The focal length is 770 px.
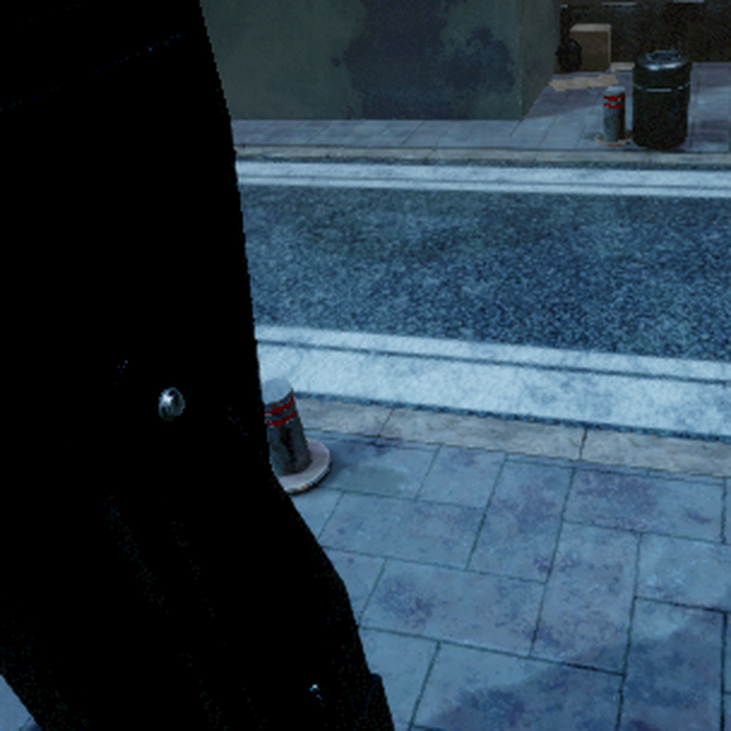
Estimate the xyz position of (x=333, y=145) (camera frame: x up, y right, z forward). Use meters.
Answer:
(2.68, -0.33, 9.48)

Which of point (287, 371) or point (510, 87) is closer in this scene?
point (287, 371)

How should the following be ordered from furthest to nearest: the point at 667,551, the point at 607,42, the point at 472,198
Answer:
the point at 607,42, the point at 472,198, the point at 667,551

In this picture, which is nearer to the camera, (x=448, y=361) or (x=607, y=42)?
(x=448, y=361)

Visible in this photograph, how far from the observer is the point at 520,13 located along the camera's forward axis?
8.78 meters

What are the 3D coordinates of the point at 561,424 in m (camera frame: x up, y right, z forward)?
(-0.37, 1.24, 4.66)

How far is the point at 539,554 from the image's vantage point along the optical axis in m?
3.84

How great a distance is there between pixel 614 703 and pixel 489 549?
3.34 feet

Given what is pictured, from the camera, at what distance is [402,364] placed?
17.9 ft

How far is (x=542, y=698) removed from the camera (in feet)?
10.5

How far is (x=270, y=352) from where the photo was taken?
19.3 ft

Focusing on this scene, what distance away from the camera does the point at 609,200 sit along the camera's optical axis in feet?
23.5

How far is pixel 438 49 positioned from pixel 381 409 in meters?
5.93

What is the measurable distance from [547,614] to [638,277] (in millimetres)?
3296

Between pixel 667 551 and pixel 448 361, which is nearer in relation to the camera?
pixel 667 551

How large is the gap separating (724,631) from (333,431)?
8.47ft

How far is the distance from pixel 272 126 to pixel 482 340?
608 centimetres

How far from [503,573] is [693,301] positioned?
114 inches

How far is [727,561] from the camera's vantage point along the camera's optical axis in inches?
140

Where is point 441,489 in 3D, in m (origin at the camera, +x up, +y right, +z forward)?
(-0.70, 0.46, 4.36)

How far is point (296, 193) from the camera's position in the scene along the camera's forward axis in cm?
845

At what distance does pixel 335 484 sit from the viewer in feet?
15.0

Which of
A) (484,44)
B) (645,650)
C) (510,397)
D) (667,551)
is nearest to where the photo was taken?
(645,650)
